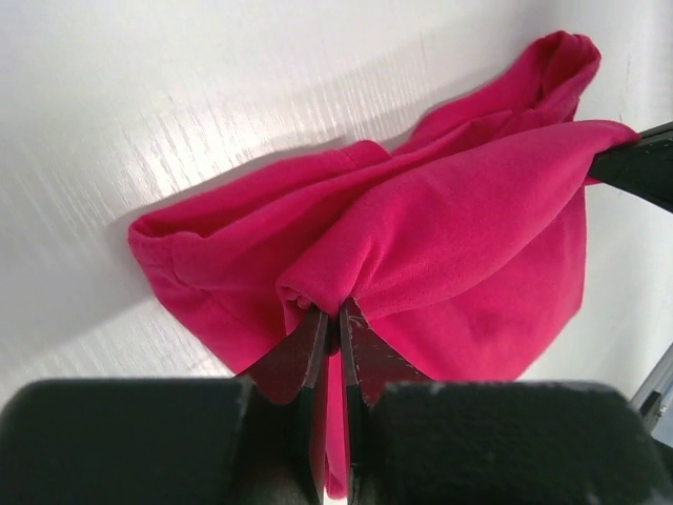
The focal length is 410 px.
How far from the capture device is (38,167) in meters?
0.127

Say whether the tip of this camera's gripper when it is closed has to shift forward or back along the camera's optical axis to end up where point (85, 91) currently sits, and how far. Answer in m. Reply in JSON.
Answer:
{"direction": "back", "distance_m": 0.021}

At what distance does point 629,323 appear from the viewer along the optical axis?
1.540 feet

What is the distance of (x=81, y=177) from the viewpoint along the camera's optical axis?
134 mm

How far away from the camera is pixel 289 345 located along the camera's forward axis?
0.098 m

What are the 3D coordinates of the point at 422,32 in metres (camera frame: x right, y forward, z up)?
(0.046, 0.195, 0.111)

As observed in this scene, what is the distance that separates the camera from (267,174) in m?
0.160

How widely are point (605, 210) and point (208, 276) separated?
0.357m

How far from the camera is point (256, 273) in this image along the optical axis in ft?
0.497

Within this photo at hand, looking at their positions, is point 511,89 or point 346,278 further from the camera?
point 511,89

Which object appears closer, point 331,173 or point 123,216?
point 123,216

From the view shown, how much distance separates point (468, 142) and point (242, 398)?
0.206m

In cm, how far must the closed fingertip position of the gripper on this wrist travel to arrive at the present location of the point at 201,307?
4.5

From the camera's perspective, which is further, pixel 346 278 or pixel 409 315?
pixel 409 315

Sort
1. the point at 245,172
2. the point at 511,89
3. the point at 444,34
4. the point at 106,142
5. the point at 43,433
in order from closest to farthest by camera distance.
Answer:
the point at 43,433, the point at 106,142, the point at 245,172, the point at 444,34, the point at 511,89

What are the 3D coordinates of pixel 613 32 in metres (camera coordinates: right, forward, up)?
(0.210, 0.293, 0.169)

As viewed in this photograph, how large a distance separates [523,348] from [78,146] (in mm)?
239

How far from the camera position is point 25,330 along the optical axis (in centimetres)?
13.6

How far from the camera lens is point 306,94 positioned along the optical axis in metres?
0.170

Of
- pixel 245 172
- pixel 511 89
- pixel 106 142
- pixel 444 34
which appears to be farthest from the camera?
pixel 511 89

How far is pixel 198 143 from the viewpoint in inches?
5.96

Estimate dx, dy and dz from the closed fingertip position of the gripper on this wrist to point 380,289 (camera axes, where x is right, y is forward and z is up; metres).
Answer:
(0.021, 0.008, 0.007)

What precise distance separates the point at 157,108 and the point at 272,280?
7.2 cm

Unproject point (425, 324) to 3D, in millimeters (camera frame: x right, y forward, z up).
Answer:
(45, 190, -28)

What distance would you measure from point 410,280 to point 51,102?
134 millimetres

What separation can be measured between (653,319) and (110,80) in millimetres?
644

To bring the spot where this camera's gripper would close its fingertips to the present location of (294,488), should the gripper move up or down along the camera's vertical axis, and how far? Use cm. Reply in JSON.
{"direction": "down", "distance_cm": 1.9}
